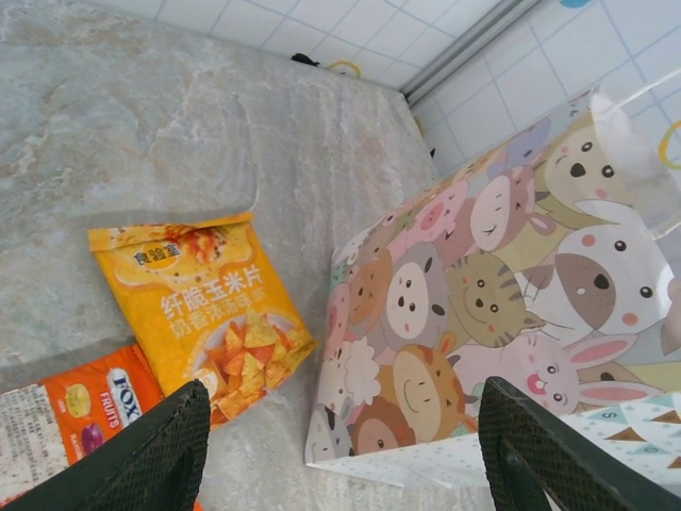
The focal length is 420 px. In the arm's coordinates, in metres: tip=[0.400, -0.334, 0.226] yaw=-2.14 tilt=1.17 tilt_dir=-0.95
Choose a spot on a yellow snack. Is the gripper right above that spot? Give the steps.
Yellow snack: at (202, 303)
Where the gripper would land: (94, 466)
Error right in the picture ≈ 0.037 m
Error up in the picture ≈ 0.106 m
Picture right, in the arm's axes = (cos(yaw), sin(yaw)) = (cos(-2.14), sin(-2.14)) = (-0.539, -0.842)
Picture up, in the arm's axes = (-sin(yaw), cos(yaw)) = (0.842, -0.539)
Move = error right × picture right + error up × picture up = 0.037 × (-0.539, -0.842) + 0.106 × (0.842, -0.539) = (0.069, -0.088) m
Target = tip + move = (0.400, -0.334) + (0.069, -0.088) = (0.469, -0.422) m
Distance to move = √(0.069² + (-0.088)²) = 0.112 m
Lined up (within 0.02 m)? 0.112 ≥ 0.02, so no
